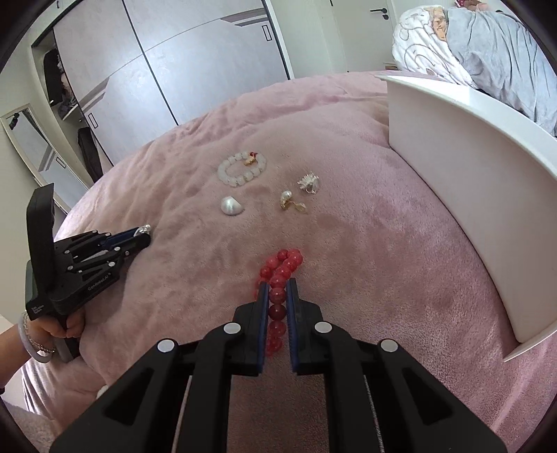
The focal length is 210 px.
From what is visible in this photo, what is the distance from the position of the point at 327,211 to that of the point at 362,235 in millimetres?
39

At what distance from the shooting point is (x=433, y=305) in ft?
0.34

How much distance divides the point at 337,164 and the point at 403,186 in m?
0.07

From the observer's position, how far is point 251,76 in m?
1.25

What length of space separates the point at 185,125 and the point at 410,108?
0.47m

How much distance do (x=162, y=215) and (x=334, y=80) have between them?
0.48 m

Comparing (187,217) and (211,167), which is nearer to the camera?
(187,217)

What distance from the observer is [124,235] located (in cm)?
21.5

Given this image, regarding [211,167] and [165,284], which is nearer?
[165,284]

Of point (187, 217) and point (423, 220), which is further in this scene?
point (187, 217)

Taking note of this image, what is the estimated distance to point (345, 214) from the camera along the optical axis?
6.86 inches

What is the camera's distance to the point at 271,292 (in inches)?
4.65

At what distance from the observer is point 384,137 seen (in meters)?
0.25

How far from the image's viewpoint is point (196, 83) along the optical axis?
1.16 meters

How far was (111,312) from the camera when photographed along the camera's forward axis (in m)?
0.17

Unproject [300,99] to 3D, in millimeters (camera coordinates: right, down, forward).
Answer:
(45, -261, 365)

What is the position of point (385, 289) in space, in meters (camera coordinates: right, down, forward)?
(0.071, 0.038, 0.126)
